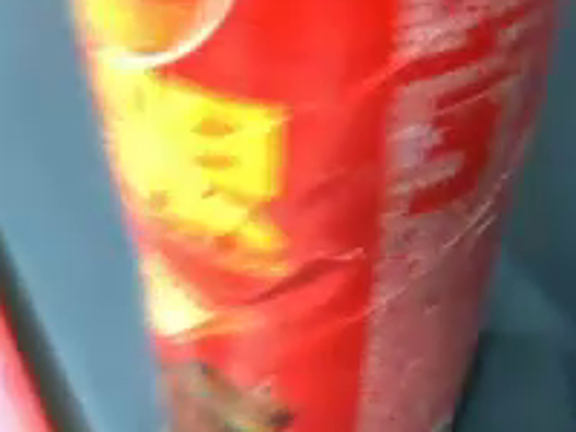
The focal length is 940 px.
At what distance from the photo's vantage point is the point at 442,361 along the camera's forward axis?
0.520 feet

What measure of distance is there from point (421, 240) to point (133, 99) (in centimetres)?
4.3

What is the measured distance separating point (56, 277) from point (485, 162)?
166 millimetres

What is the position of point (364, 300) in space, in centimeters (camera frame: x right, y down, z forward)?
(1.0, 1.2, 13.5)

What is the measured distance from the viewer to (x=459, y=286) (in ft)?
0.472

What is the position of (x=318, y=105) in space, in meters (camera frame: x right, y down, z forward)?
(0.003, -0.012, 0.106)

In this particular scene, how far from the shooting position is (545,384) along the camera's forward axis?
0.806 feet

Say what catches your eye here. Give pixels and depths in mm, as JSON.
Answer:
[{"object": "can", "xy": [344, 139], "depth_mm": 110}]

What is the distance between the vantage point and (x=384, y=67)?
4.05 inches

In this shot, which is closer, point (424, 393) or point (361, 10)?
point (361, 10)

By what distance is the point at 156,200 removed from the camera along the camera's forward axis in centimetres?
12.8

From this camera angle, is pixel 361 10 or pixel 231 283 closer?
pixel 361 10

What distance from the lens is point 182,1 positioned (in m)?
0.099

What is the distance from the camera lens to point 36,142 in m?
0.293

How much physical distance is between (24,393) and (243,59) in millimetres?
165

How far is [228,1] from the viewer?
3.81 inches

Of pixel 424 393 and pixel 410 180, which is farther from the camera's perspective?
pixel 424 393

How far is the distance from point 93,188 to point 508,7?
7.76 inches
